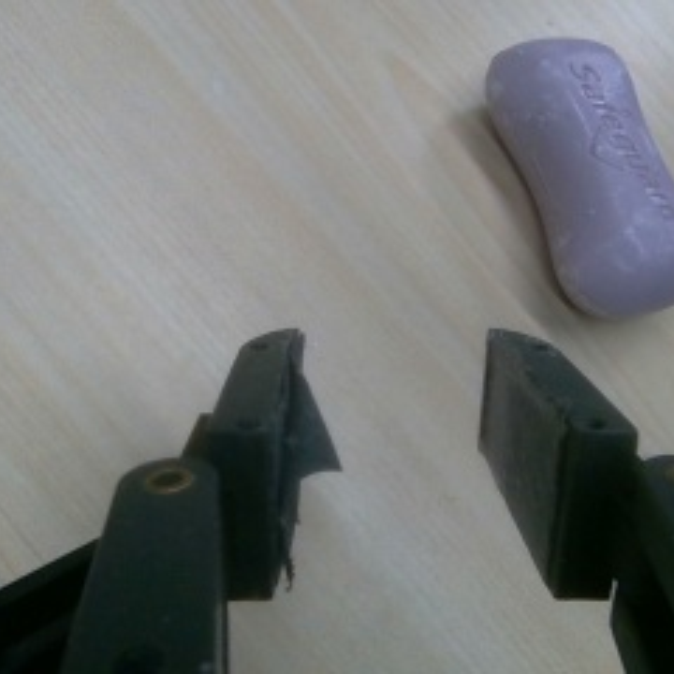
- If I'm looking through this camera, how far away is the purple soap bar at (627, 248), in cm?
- about 17.1cm
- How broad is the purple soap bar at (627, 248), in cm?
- about 3.7cm
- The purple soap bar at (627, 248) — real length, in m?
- about 0.090m
